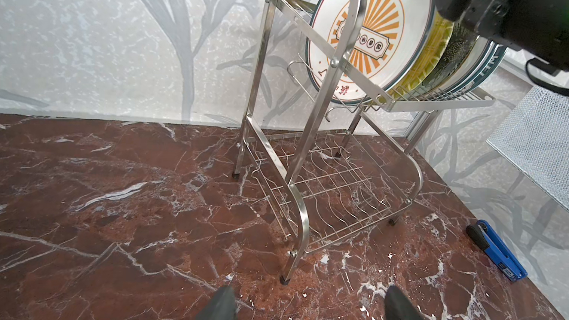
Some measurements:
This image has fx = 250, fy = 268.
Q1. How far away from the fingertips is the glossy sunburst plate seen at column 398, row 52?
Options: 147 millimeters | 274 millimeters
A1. 274 millimeters

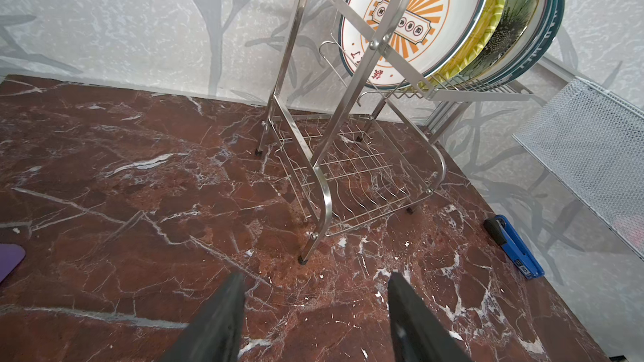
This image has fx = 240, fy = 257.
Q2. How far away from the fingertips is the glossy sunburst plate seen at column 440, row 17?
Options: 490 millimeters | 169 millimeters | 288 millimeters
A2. 288 millimeters

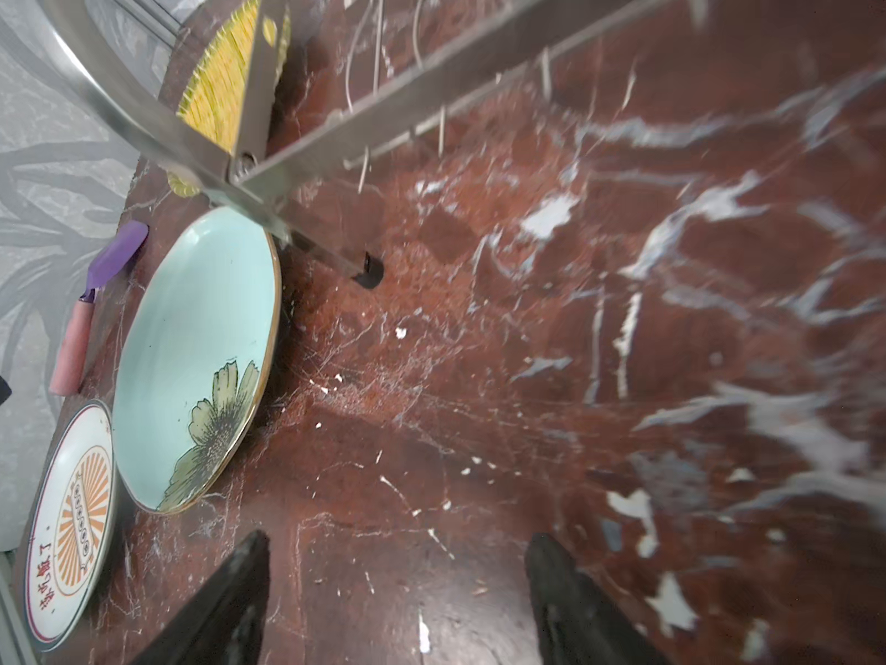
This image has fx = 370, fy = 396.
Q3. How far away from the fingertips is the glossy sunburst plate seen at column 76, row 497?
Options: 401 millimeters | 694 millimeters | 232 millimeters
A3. 401 millimeters

